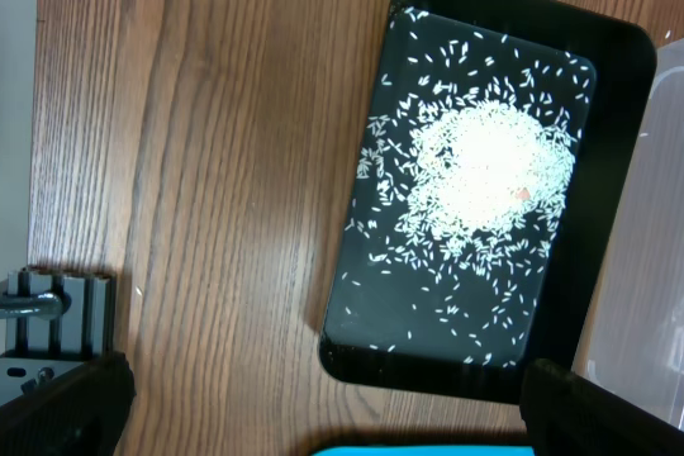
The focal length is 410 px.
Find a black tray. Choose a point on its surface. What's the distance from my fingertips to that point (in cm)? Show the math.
Where the fingertips would meet: pixel (324, 374), depth ~ 9.5 cm
Black tray: pixel (460, 355), depth ~ 32.4 cm
Ahead = object depth - fingertip depth = 32.4 - 9.5 = 22.9 cm
Right of the fingertips ~ 10.5 cm
Down from the fingertips ~ 6.6 cm
Straight-line distance = sqrt(ahead**2 + right**2 + down**2) = sqrt(22.9**2 + 10.5**2 + 6.6**2) = 26.0 cm
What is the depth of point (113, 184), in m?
0.28
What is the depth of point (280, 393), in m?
0.31
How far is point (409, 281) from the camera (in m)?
0.31
